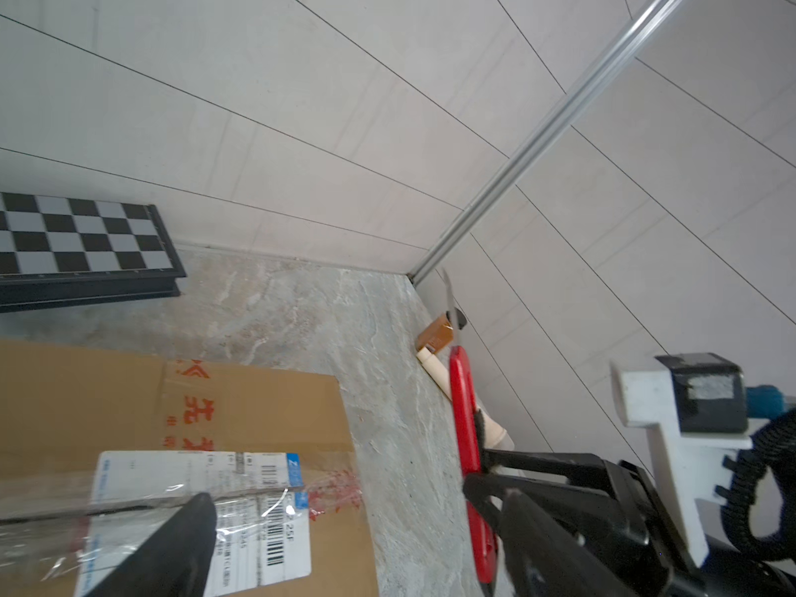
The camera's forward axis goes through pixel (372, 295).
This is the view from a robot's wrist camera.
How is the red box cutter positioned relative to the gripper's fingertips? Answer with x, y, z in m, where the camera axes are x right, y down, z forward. (0.070, -0.012, 0.125)
